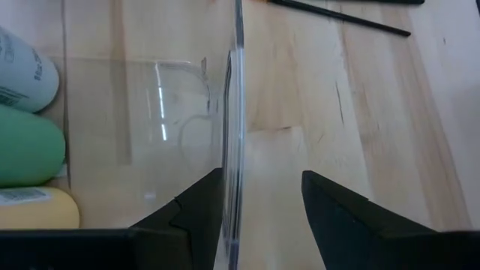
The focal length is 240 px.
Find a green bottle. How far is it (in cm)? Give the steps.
Pixel: (39, 141)
Opposite edges: (32, 115), (32, 185)
Size in pixels = 185 - 115 = 70 px
Real size: about 4.5 cm
Depth = focal length * real size / size in pixels = 240 * 4.5 / 70 = 15.4 cm
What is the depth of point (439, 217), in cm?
19.1
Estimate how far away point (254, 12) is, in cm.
20.2
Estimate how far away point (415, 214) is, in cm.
18.9
